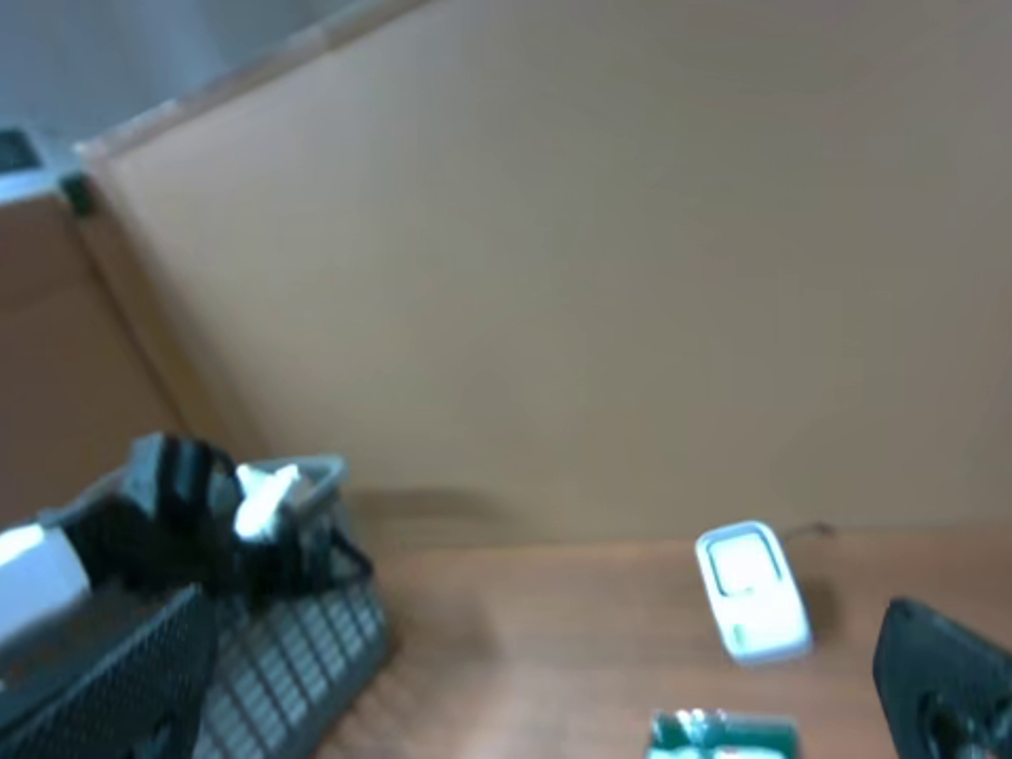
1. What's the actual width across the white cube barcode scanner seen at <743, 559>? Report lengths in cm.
9.3
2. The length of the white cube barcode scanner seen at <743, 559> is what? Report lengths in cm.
15.0
